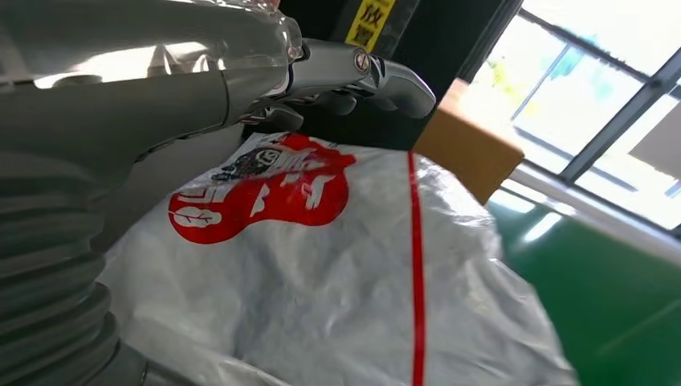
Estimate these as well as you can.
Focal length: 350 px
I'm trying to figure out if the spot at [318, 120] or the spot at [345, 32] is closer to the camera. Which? the spot at [345, 32]
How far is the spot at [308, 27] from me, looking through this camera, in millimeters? 253 mm
